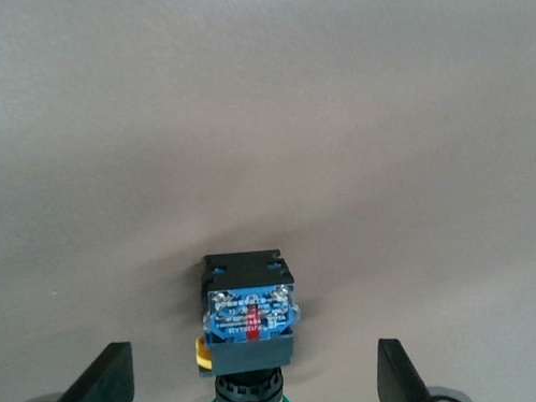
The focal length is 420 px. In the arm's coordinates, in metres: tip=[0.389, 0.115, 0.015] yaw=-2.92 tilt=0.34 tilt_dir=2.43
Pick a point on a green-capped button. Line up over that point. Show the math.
Green-capped button: at (248, 332)
Where the gripper would land: (257, 350)
Offset right in the picture ≈ -0.003 m
Offset up in the picture ≈ 0.009 m
Picture right, in the arm's axes = (cos(yaw), sin(yaw)) = (cos(-2.92), sin(-2.92)) = (-0.976, -0.220)
Picture up, in the arm's axes = (-sin(yaw), cos(yaw)) = (0.220, -0.976)
Move = offset right × picture right + offset up × picture up = -0.003 × (-0.976, -0.220) + 0.009 × (0.220, -0.976) = (0.005, -0.008) m
Target = tip + move = (0.389, 0.115) + (0.005, -0.008) = (0.394, 0.107) m
Length of the move = √(0.005² + (-0.008)²) = 0.009 m
Lined up already (within 0.02 m)? 0.009 < 0.02, so yes
